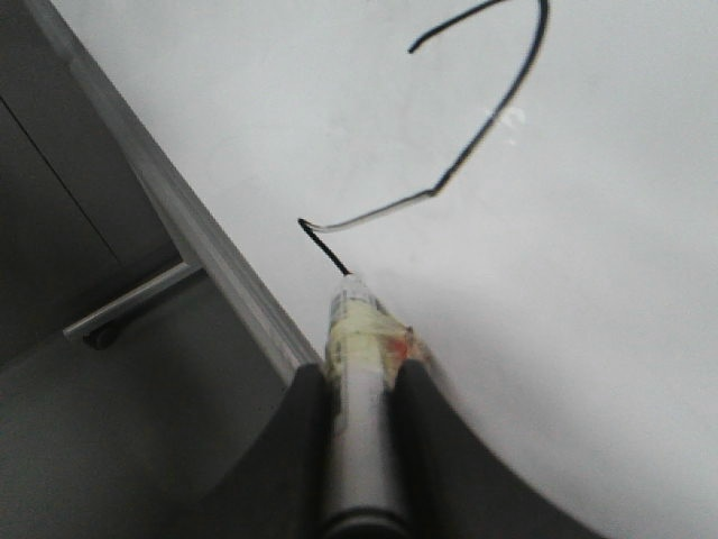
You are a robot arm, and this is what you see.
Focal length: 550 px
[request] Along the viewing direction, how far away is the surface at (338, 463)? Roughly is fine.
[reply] The surface at (338, 463) sits about 3 inches away.
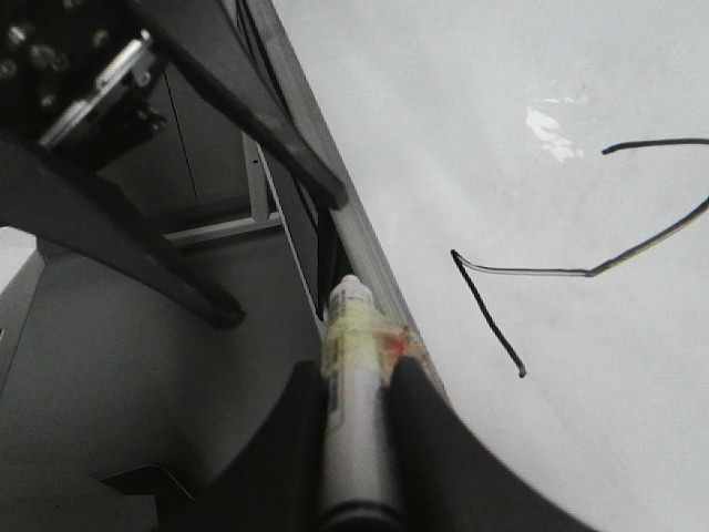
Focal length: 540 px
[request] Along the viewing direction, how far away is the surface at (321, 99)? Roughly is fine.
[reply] The surface at (321, 99) sits about 14 inches away.
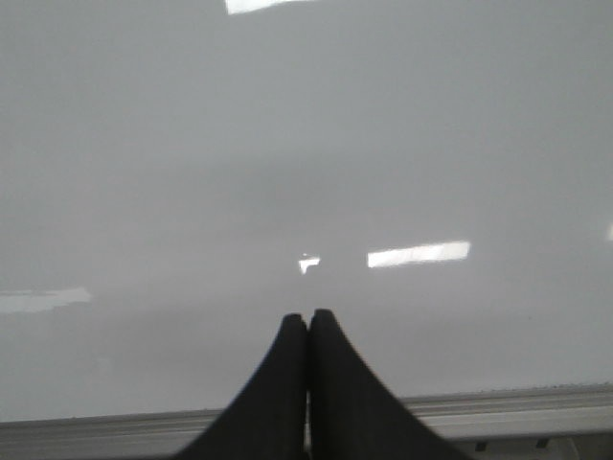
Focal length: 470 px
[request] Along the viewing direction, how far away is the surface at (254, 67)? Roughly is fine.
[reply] The surface at (254, 67) sits about 8 inches away.
